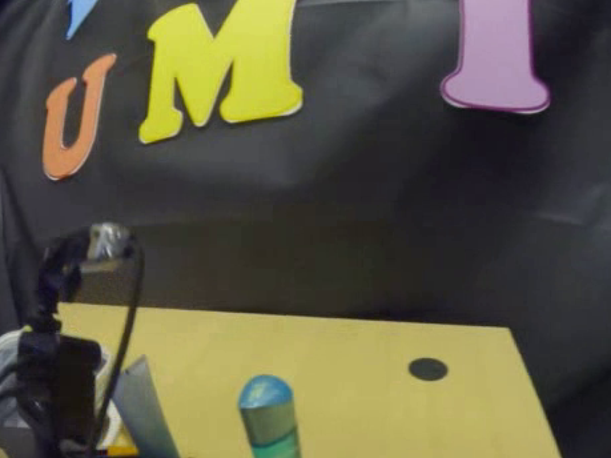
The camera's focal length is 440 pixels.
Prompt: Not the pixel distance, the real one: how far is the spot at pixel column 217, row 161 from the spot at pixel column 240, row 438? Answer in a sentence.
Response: The actual distance between the spot at pixel column 217, row 161 and the spot at pixel column 240, row 438 is close to 52.6 centimeters.

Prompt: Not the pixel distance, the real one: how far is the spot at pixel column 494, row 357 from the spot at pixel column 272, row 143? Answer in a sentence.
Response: The actual distance between the spot at pixel column 494, row 357 and the spot at pixel column 272, row 143 is close to 53.0 centimeters.

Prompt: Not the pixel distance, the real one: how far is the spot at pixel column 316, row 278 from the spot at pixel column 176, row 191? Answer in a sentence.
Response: The actual distance between the spot at pixel column 316, row 278 and the spot at pixel column 176, row 191 is close to 33.0 centimeters.

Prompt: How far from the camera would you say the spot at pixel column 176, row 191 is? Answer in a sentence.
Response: The spot at pixel column 176, row 191 lies at roughly 81.3 centimeters from the camera.

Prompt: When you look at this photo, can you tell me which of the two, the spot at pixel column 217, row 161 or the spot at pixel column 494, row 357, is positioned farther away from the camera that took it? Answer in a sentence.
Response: In terms of distance to the camera, between the spot at pixel column 217, row 161 and the spot at pixel column 494, row 357 the larger belongs to the spot at pixel column 217, row 161.

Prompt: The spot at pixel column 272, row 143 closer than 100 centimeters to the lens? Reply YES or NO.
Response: YES

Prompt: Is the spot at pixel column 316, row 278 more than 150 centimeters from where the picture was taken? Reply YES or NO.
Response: NO

